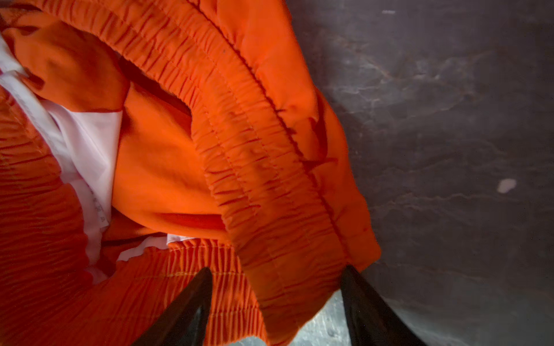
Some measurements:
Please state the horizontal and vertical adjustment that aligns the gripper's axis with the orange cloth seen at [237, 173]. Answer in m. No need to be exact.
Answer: 0.02 m to the left, then 0.04 m up
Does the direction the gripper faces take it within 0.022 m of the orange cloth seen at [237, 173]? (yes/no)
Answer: no
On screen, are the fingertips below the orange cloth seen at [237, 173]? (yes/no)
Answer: yes
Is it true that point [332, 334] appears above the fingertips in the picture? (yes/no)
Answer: no
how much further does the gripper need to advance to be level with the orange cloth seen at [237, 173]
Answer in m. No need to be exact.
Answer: 0.02 m
